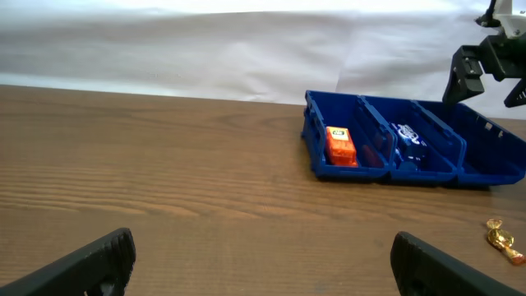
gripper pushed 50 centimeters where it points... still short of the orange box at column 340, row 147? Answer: no
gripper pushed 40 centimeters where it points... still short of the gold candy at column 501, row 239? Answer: no
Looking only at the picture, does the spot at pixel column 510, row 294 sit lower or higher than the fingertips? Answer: The spot at pixel column 510, row 294 is lower in the picture.
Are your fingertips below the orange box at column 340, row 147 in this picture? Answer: Yes.
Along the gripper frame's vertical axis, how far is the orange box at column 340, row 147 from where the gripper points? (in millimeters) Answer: You'd move 100 millimeters down.
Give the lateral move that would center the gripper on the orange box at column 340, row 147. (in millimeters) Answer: Estimate: 105 millimeters right.
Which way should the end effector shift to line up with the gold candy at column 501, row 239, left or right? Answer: Should be right.
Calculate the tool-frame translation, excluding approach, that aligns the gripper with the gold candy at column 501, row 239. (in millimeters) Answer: Move the gripper 278 millimeters right and 161 millimeters down.
